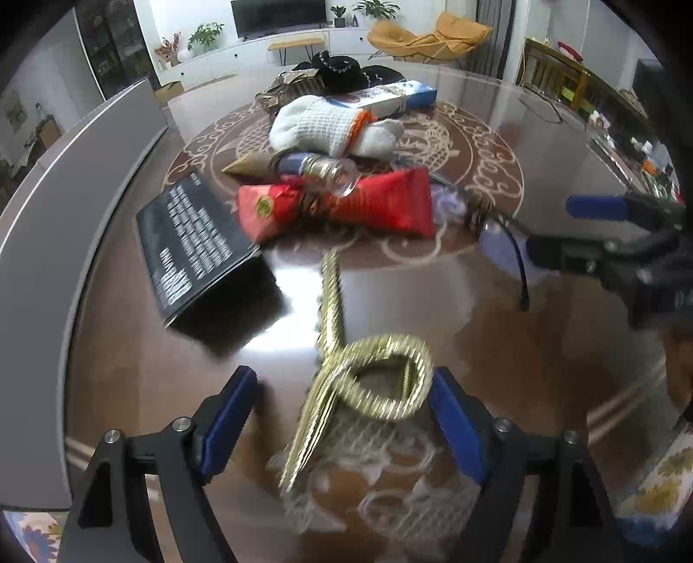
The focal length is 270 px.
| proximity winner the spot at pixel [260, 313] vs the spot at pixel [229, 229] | The spot at pixel [229, 229]. |
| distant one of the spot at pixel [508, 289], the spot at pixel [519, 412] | The spot at pixel [508, 289]. |
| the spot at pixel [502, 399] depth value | 117 mm. |
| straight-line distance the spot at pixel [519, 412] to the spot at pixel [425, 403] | 58 mm. |
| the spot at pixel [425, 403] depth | 120 mm. |
